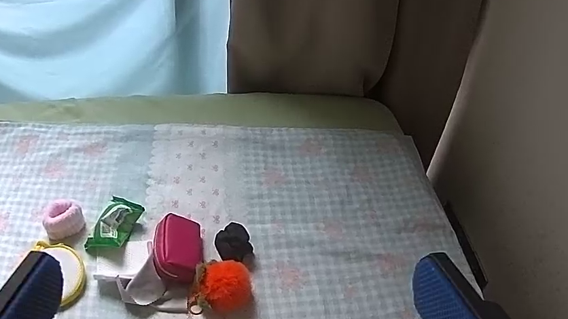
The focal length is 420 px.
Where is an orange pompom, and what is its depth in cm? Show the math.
Position in the image: (224, 283)
Endpoints: (196, 289), (251, 284)
Size in the image = sqrt((251 - 196)^2 + (289 - 284)^2) = 55 px
Physical size: about 7.6 cm
Distance = focal length * physical size / size in the image = 420 * 7.6 / 55 = 58.0 cm
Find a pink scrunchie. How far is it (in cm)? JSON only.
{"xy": [62, 218], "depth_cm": 62.7}
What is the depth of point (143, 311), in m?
0.562
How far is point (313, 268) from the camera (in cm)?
62.1
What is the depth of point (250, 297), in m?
0.585
